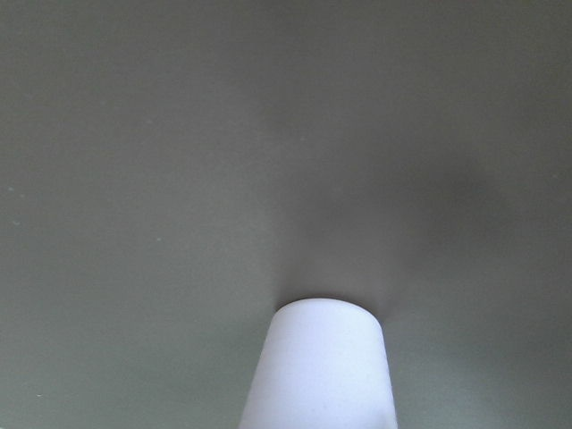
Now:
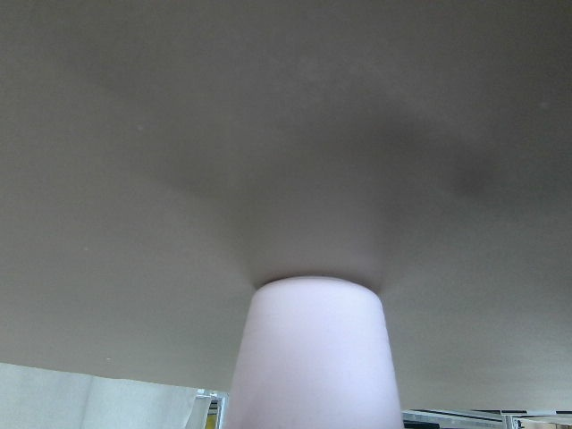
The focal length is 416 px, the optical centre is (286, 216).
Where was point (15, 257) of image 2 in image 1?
[76, 239]
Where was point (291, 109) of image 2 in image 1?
[408, 147]
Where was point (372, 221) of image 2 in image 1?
[412, 248]
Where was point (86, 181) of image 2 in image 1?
[220, 173]
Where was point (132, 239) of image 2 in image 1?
[209, 235]
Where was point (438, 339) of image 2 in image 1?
[400, 393]
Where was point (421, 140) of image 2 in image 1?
[476, 186]
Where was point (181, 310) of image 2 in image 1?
[184, 328]
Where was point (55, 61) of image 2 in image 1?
[282, 82]
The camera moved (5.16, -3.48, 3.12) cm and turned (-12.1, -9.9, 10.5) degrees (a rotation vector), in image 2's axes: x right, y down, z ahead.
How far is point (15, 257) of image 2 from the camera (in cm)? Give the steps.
Match in image 1: (76, 239)
Lens distortion: small
With the camera's turn undone = (76, 239) rotated by (12.1, 9.9, -10.5) degrees = (159, 182)
Disparity in x = 159 − 15 = 144 px
Pixels from centre = 159 − 286 = -127 px
Depth = (focal length × move right − pixels from centre × move ahead) / disparity = (416 × 5.16 − (-127) × 3.12) / 144 = (2146.56 − (-396.24)) / 144 = 2542.8 / 144 = 17.7 cm
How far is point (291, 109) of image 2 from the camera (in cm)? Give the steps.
Match in image 1: (408, 147)
Lens distortion: small
With the camera's turn undone = (408, 147) rotated by (12.1, 9.9, -10.5) degrees = (477, 12)
Disparity in x = 477 − 291 = 186 px
Pixels from centre = 477 − 286 = 191 px
Depth = (focal length × move right − pixels from centre × move ahead) / disparity = (416 × 5.16 − 191 × 3.12) / 186 = (2146.56 − 595.92) / 186 = 1550.64 / 186 = 8.3 cm
